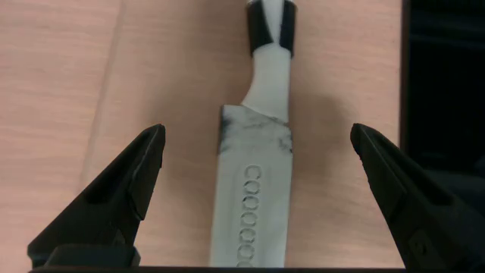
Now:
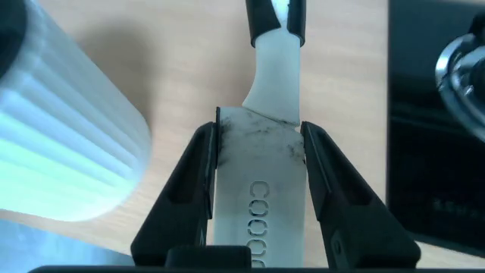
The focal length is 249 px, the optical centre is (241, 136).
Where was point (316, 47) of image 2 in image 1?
out of view
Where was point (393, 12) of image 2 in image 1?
out of view
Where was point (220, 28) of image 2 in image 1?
out of view
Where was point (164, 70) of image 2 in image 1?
out of view
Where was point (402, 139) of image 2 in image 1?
[427, 56]
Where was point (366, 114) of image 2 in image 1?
[358, 11]
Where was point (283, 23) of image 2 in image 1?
moved
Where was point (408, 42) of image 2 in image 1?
out of view
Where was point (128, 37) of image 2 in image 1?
out of view
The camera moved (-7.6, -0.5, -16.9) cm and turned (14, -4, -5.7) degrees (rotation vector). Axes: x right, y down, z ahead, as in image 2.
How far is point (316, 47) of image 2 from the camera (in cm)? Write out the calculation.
Match in image 1: out of view, so can't triangulate
Depth by eye ≈ 41.2 cm
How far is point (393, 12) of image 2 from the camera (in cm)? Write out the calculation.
Match in image 1: out of view, so can't triangulate
Depth by eye ≈ 42.3 cm
